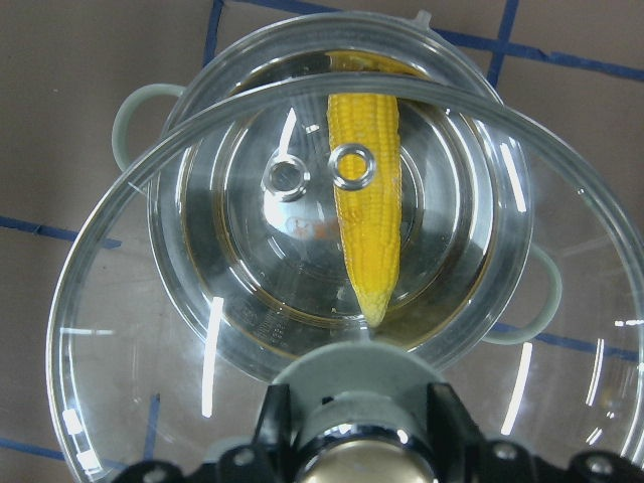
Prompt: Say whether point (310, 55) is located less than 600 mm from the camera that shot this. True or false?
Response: true

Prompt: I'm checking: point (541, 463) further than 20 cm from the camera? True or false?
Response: false

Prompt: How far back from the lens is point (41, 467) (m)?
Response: I'd say 0.491 m.

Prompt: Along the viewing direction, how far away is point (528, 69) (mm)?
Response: The depth is 388 mm.

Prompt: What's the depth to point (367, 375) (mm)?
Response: About 151 mm from the camera.

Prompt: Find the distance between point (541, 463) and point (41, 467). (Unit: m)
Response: I get 0.553 m.

